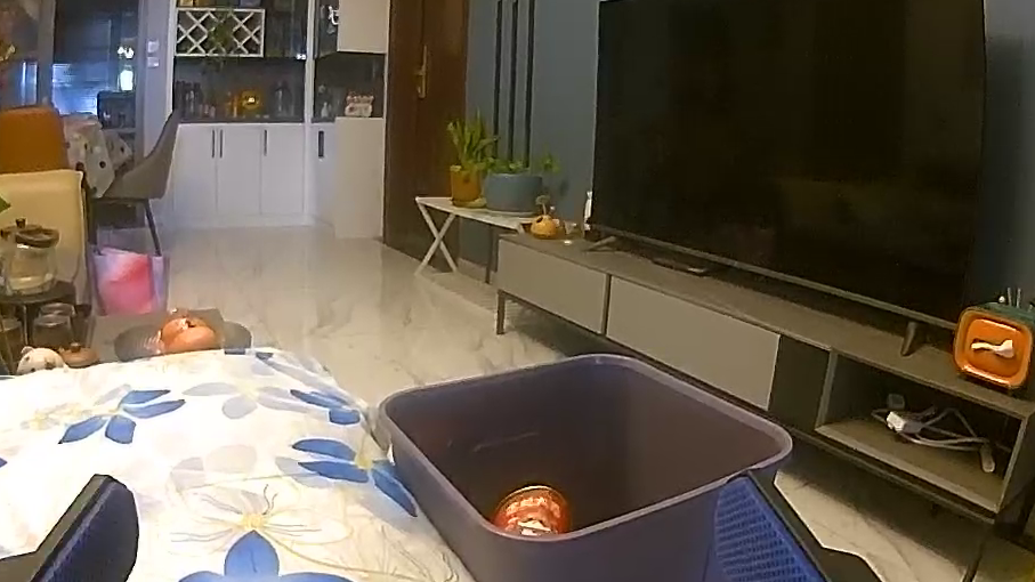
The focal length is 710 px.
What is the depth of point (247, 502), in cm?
35.5
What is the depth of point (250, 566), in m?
0.306
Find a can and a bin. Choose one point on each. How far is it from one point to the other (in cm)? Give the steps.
Can: pixel (530, 512), depth: about 45.7 cm
Bin: pixel (600, 549), depth: about 32.5 cm
Gap across the image: about 2.7 cm
Depth gap = 45.7 - 32.5 = 13.2 cm
Distance = sqrt(gap across the image^2 + depth gap^2) = sqrt(2.7^2 + 13.2^2) = 13.5 cm
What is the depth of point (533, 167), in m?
2.946
